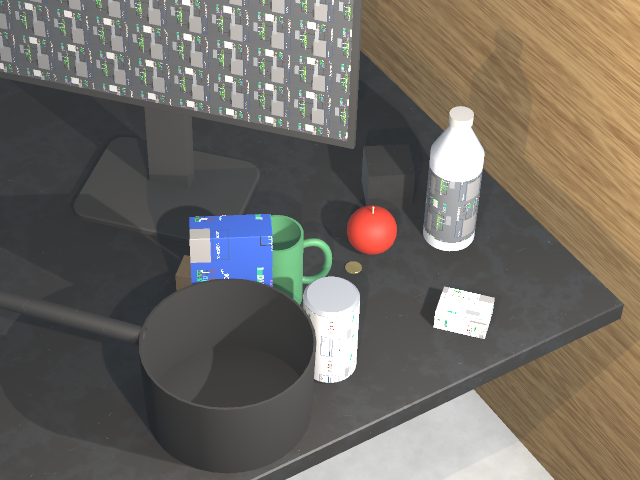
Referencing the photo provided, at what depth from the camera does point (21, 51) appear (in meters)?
2.01

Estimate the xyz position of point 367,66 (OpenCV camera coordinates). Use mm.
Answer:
(70, -257, 2326)

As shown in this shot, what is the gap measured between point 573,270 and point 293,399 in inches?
18.83

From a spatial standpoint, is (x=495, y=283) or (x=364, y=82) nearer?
(x=495, y=283)

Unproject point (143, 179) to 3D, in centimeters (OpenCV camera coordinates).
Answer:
(-23.8, -8.2, 211.9)

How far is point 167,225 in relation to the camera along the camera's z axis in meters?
2.06

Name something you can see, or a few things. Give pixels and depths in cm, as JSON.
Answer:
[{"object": "can", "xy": [333, 326], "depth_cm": 180.5}, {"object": "pot", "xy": [214, 367], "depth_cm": 188.7}]

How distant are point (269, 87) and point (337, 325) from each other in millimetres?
325

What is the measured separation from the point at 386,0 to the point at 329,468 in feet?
2.63

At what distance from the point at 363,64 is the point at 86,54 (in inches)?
19.71

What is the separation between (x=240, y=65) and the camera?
1.92m

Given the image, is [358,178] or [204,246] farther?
[358,178]

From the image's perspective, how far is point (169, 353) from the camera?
187.1 centimetres

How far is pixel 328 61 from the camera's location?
6.170 ft

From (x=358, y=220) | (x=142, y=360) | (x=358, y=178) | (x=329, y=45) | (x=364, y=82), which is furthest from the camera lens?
(x=364, y=82)

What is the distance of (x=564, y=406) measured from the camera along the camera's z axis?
2.57m

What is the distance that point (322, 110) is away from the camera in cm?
193.5

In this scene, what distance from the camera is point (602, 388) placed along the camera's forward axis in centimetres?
244.8
